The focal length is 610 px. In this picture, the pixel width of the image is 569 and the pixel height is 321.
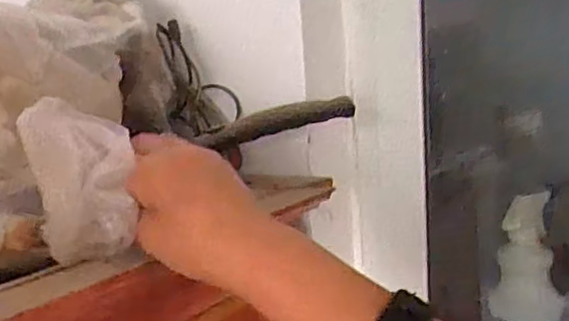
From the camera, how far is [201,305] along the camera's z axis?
0.478 metres

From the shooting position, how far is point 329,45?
669mm

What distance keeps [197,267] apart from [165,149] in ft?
0.283

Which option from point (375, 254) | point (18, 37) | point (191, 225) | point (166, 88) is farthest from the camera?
point (375, 254)

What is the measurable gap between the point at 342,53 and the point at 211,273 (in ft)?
1.244

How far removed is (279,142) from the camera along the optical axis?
618 millimetres

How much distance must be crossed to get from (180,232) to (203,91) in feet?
1.074

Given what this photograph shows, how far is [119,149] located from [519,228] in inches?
19.94

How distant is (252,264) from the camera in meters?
0.349

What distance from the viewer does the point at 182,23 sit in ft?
2.223

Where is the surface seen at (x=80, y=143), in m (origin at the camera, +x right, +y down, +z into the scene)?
(-0.123, -0.010, 0.366)

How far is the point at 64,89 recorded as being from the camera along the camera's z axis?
0.442 meters

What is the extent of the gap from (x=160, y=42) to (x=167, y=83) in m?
0.042

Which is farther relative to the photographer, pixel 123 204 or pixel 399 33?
pixel 399 33

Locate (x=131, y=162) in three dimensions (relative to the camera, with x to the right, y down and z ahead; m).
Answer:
(-0.093, 0.001, 0.371)

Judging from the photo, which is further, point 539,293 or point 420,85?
point 539,293

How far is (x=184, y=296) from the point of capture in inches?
18.18

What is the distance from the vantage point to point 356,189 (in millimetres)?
688

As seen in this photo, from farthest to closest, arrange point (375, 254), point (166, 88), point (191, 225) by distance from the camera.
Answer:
point (375, 254)
point (166, 88)
point (191, 225)

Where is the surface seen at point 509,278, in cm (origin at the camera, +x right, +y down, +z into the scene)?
(26.7, 14.0, 72.2)

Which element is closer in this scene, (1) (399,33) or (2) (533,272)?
(1) (399,33)

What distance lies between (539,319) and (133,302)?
19.43 inches

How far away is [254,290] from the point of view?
344 mm
